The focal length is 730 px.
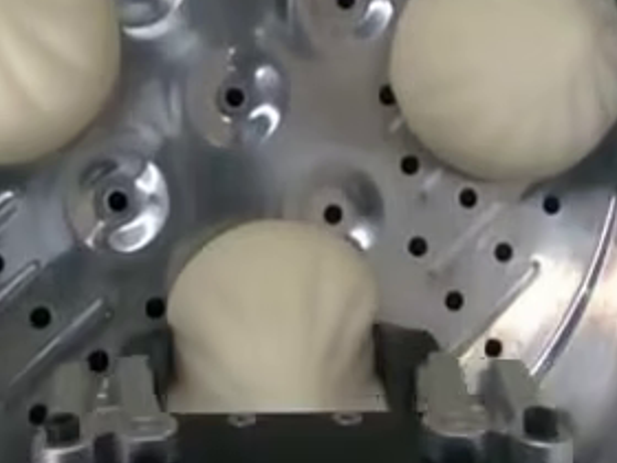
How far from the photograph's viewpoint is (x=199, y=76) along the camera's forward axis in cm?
23.2

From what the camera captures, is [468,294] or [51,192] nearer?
[51,192]

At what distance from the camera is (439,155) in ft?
0.764

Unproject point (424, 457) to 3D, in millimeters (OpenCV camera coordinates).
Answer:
(24, 47, 158)

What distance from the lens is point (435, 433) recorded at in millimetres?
156

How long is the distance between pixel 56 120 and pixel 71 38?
0.022m

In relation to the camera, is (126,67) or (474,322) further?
(474,322)

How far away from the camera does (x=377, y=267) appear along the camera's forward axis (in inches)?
9.76

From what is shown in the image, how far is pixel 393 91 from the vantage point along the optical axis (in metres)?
0.232

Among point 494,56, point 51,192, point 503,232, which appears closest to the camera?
point 494,56

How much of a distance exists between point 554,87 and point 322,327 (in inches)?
3.73

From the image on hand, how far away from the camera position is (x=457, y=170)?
0.246m

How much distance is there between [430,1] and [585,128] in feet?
0.189

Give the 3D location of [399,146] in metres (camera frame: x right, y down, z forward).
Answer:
(0.030, -0.028, 0.244)

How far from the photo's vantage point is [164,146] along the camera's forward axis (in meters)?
0.232

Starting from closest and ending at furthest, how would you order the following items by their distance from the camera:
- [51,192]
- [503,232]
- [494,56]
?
[494,56]
[51,192]
[503,232]

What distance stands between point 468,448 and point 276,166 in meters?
0.114

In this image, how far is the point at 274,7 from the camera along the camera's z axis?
0.769 ft

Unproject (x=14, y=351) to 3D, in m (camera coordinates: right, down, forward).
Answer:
(-0.095, 0.039, 0.229)

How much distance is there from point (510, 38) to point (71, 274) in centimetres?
15.2

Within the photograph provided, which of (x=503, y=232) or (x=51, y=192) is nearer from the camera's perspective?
(x=51, y=192)

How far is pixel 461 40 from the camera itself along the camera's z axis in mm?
209
